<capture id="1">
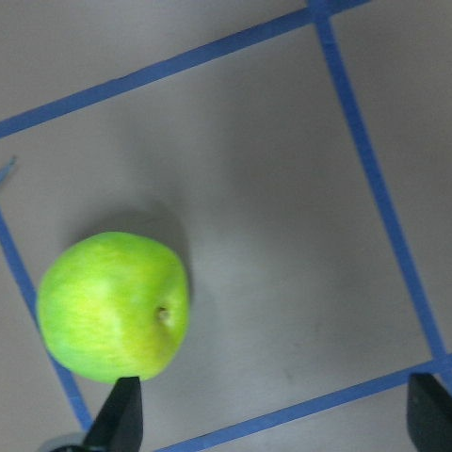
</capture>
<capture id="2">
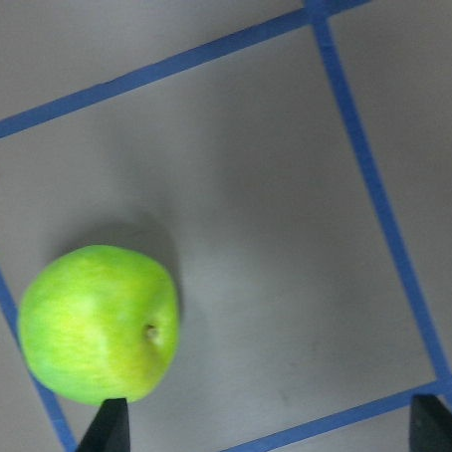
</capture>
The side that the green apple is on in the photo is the left.
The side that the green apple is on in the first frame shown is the left.
